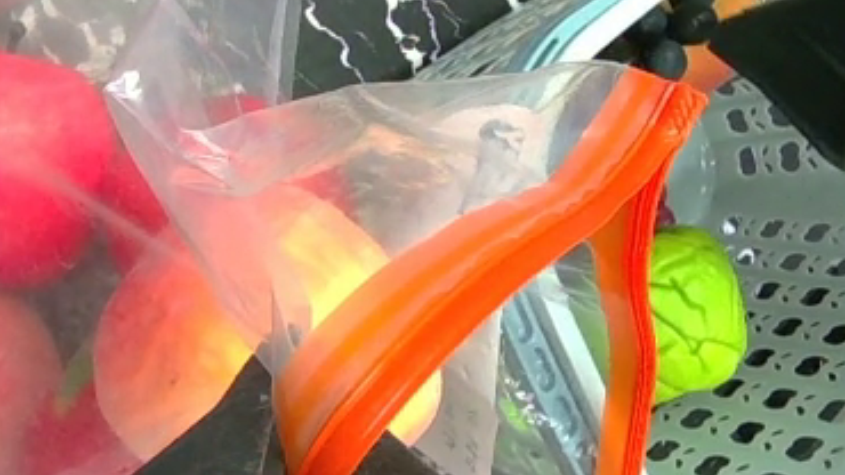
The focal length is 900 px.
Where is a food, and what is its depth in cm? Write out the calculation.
Location: (699, 311)
Endpoints: (693, 230), (703, 390)
Size in the image = √((703 − 693)² + (390 − 230)²) = 160 px
Physical size ≈ 6.1 cm
Distance from the camera = focal length × physical size ÷ size in the image = 900 × 6.1 ÷ 160 = 34.3 cm
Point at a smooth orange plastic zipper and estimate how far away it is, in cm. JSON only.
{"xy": [364, 361], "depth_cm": 9.3}
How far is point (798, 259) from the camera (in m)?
0.42
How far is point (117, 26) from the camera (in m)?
0.33
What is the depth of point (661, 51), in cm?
35.9
